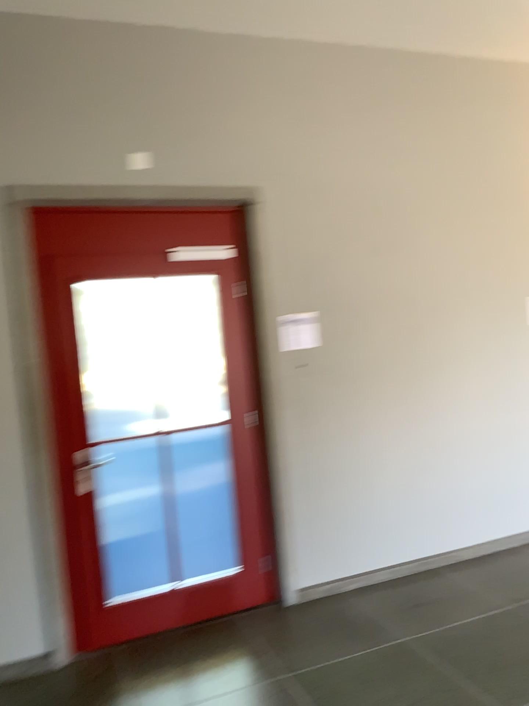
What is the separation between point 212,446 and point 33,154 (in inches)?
72.7

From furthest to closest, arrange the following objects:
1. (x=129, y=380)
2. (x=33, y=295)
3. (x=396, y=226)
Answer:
1. (x=396, y=226)
2. (x=129, y=380)
3. (x=33, y=295)

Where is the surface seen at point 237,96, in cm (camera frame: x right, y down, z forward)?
(-15, -145, 343)

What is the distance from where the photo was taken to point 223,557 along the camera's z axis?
3.44m

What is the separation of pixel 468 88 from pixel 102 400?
3.15 metres

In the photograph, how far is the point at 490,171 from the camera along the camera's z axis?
159 inches

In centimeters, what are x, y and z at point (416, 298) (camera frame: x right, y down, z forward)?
(99, -31, 383)

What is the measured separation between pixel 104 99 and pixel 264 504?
2.46 metres

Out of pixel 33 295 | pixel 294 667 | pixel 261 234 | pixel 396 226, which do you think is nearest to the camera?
pixel 294 667

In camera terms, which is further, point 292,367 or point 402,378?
point 402,378

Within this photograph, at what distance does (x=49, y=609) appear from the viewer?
305 centimetres

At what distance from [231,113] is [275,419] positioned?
5.91 feet

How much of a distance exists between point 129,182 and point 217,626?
247 cm

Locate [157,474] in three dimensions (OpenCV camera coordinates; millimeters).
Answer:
(-594, 722, 3297)

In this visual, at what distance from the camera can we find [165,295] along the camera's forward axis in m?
3.34

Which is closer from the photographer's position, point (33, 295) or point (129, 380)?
point (33, 295)

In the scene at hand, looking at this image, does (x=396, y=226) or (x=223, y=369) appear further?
(x=396, y=226)

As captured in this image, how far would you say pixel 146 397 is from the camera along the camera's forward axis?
3.29 meters

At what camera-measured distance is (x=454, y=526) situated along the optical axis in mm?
3922

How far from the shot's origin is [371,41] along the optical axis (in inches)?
145

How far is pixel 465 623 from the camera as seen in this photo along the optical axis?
119 inches

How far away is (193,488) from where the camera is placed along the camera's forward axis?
3379 millimetres

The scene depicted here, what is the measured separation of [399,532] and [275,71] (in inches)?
116
